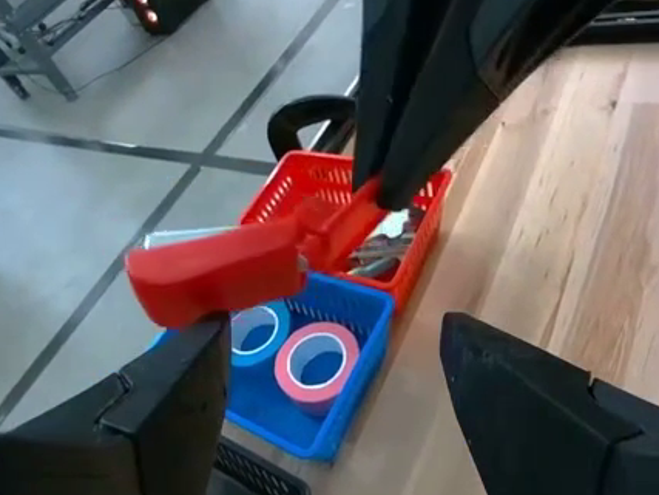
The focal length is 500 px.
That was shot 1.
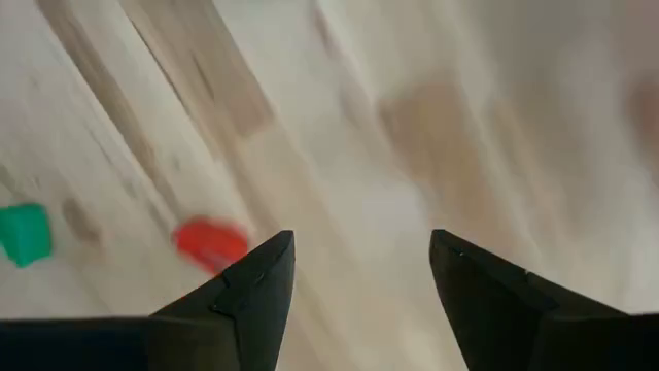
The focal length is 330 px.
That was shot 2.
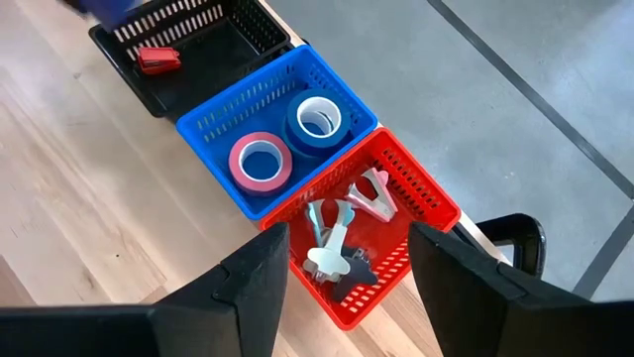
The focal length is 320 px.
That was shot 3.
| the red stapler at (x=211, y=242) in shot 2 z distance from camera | 178 mm. |
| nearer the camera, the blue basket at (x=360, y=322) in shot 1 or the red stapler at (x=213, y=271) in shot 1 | The red stapler. |
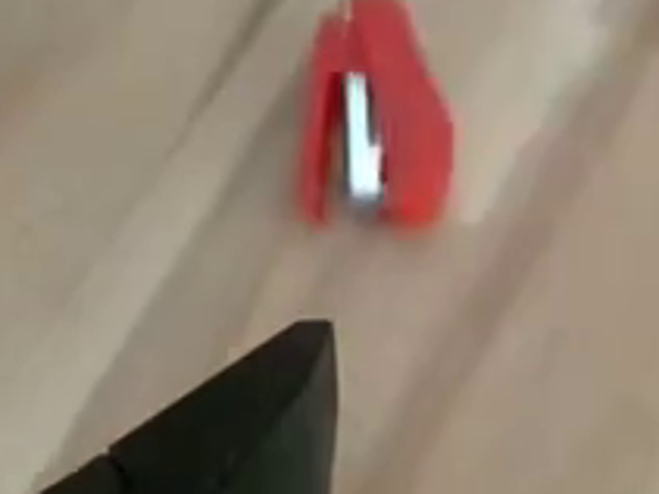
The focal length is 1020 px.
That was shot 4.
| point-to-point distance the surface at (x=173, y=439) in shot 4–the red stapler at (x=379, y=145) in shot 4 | 97 mm. |
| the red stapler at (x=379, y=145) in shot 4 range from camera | 169 mm. |
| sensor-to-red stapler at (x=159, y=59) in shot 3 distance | 327 mm. |
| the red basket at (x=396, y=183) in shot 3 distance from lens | 334 mm. |
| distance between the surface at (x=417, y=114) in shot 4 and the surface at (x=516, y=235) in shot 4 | 29 mm. |
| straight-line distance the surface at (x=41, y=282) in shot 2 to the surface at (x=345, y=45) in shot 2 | 262 mm. |
